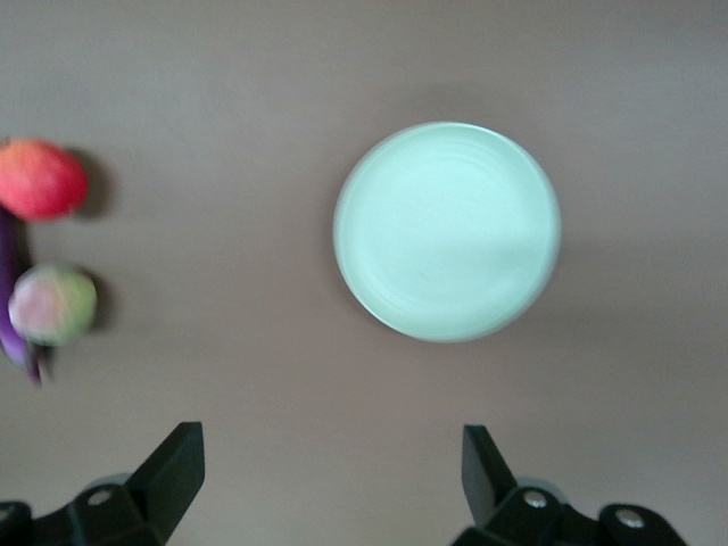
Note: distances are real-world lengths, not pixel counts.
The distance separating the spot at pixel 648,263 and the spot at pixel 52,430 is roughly 74 centimetres.
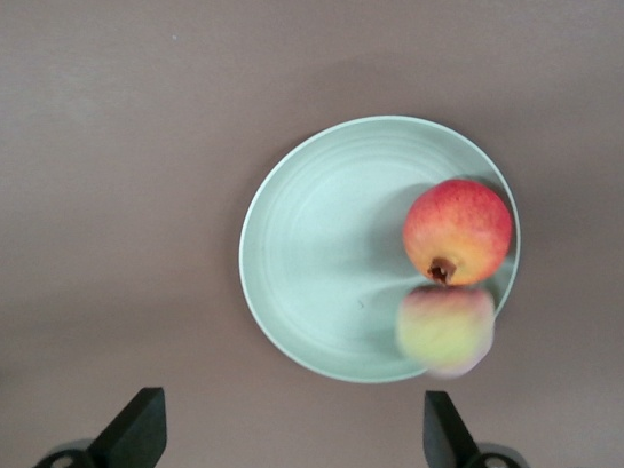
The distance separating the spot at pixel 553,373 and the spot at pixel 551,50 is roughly 29 centimetres.
